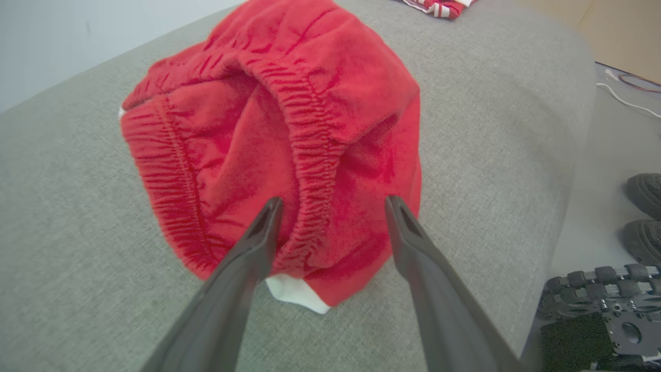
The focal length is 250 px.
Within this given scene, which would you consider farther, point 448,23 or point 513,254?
point 448,23

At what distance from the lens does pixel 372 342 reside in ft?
0.395

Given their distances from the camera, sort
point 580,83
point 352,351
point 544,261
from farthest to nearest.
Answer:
point 580,83 > point 544,261 > point 352,351

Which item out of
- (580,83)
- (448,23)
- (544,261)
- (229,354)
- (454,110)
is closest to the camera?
(229,354)

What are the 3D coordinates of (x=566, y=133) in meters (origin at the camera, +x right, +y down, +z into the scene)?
(0.217, -0.059, 0.220)

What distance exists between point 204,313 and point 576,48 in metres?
0.521

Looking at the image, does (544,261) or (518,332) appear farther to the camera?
(544,261)

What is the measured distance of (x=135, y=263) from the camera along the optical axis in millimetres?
131

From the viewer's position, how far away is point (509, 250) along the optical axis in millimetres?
151

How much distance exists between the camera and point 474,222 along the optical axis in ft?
0.525

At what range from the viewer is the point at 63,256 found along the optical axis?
131mm

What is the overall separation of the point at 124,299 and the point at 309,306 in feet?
0.307

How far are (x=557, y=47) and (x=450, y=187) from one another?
1.102 ft

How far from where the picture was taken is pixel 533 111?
0.770 ft

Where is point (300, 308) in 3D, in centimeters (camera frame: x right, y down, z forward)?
(-1.5, 5.8, 12.8)

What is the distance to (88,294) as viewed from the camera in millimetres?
121

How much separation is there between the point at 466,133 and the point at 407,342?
172 millimetres

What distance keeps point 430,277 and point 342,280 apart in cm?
6.3

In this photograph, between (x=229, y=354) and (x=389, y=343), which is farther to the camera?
(x=389, y=343)

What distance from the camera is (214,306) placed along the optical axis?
6.3 cm

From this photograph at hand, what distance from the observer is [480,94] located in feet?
0.802

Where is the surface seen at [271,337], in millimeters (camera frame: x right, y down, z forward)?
(-29, 69, 120)

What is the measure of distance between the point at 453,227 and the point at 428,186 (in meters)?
0.033
